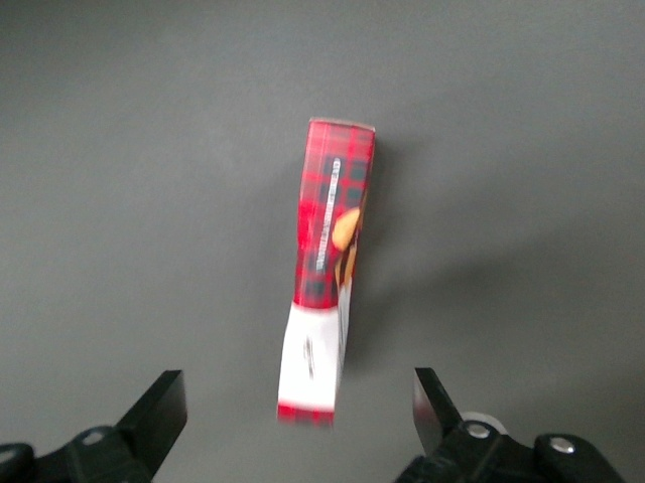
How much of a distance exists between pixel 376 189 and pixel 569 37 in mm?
186

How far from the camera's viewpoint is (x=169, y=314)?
0.370 m

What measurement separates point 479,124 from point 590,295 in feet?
0.579

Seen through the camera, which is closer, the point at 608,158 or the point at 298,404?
the point at 298,404

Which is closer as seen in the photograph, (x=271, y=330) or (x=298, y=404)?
(x=298, y=404)

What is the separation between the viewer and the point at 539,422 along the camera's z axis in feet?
1.184

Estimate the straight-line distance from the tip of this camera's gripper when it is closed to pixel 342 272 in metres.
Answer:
0.102

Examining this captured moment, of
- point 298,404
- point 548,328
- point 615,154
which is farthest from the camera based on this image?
point 548,328

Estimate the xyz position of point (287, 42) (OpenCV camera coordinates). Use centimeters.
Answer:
(-3.0, -16.6, 31.5)

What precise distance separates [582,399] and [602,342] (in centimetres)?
5.7

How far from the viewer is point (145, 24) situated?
1.055ft

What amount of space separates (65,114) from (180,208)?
13.0 centimetres

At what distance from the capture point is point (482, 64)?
0.307 meters

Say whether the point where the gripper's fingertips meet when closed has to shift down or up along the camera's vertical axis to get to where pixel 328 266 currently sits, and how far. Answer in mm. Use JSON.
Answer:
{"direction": "up", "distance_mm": 40}

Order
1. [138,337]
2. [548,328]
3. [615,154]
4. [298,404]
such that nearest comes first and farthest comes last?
[298,404] < [615,154] < [548,328] < [138,337]

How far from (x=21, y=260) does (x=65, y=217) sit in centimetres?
6.5

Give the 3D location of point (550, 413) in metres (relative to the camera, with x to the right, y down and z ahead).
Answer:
(0.208, 0.154, 0.358)

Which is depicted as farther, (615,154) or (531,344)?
(531,344)

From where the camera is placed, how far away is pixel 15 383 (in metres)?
0.399

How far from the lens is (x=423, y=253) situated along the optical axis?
13.37 inches

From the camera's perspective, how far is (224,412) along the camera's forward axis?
38.6cm

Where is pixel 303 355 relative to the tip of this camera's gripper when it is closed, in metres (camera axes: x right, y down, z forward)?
(-0.002, 0.021, 0.099)

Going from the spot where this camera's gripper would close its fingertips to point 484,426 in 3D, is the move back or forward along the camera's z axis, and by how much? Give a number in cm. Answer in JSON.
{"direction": "back", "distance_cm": 6.1}

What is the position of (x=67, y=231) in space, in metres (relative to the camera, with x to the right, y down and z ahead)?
(-0.241, -0.014, 0.363)

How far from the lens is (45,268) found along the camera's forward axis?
1.219 feet

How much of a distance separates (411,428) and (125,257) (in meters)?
0.315

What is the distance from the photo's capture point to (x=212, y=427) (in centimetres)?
39.0
